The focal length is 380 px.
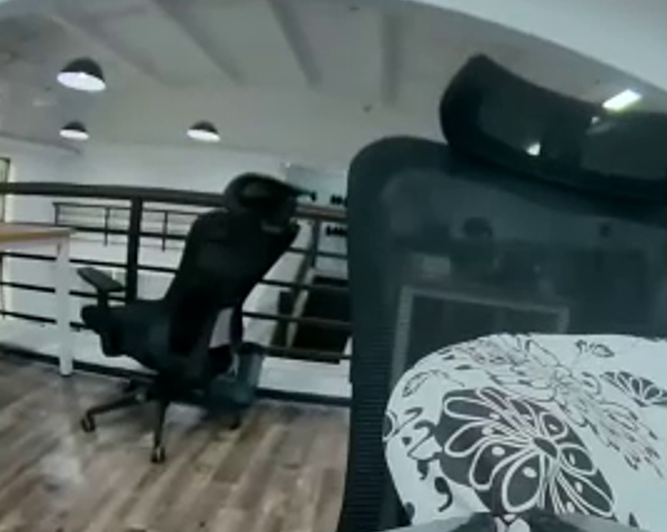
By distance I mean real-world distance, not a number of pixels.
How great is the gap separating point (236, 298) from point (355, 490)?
1154mm

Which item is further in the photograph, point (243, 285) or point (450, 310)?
point (243, 285)

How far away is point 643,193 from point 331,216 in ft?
5.05

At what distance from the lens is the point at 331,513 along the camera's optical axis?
103.8 cm

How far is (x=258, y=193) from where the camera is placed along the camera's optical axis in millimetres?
1254

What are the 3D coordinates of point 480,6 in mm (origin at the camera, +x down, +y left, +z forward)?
(-1352, -619, 1680)

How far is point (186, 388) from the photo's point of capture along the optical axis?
165.1cm

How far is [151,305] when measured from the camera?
1418 millimetres

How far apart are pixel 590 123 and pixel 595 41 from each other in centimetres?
185.7

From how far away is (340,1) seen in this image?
1909mm

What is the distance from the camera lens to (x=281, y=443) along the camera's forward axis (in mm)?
1461

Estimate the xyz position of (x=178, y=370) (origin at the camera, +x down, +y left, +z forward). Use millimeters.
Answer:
(350, 564, 1386)

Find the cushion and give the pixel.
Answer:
(655,450)

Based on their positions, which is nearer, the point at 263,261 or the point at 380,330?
the point at 380,330

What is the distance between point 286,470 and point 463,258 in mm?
1178

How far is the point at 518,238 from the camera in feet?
1.28

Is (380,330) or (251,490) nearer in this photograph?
(380,330)

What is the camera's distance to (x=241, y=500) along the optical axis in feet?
3.62
